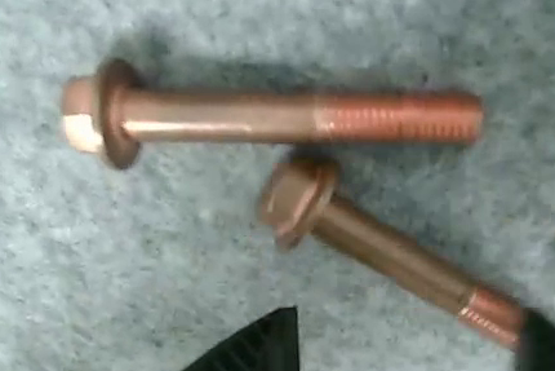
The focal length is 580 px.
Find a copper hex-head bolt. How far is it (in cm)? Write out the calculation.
Location: (111, 115)
Edge pixels: (62, 113), (482, 113)
Apparent size = 482 - 62 = 420 px
Actual size: about 7.5 cm
Depth = focal length * actual size / apparent size = 580 * 7.5 / 420 = 10.4 cm
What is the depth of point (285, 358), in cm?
11.6
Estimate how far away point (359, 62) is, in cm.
10.7
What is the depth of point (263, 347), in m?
0.113
